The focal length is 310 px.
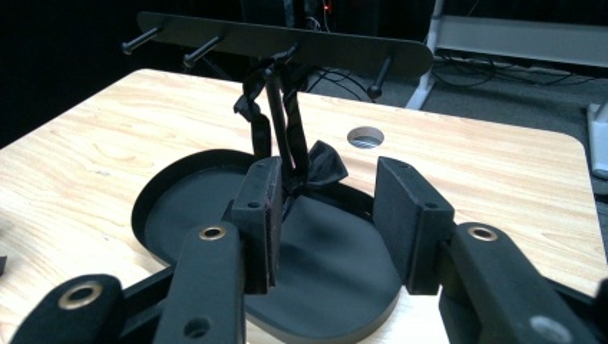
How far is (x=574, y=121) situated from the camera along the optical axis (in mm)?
1368

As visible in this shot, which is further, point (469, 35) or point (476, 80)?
point (476, 80)

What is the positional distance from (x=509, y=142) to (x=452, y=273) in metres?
0.395

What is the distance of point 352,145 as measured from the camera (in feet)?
1.406

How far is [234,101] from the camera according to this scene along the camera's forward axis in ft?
1.766

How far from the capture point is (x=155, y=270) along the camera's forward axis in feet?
1.025

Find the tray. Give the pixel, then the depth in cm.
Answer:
(337, 280), 28.0 cm

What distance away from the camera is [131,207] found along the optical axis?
0.381m

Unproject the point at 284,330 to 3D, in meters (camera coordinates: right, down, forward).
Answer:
(-0.014, 0.116, 0.228)

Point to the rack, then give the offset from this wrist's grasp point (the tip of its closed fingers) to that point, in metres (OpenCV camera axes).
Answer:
(287, 35), offset (-0.020, -0.102, 0.104)

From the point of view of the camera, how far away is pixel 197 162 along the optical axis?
1.311ft

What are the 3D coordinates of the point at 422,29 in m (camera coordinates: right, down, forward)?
(0.676, -0.811, 1.765)

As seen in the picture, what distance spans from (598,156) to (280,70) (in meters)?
1.469

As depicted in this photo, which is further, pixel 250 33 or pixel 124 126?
pixel 124 126

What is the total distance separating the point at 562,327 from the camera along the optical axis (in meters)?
0.046

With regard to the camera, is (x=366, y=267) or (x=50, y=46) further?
(x=50, y=46)

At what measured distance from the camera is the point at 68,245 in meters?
0.348

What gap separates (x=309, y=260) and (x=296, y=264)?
0.042ft

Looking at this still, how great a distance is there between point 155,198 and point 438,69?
6.034 feet
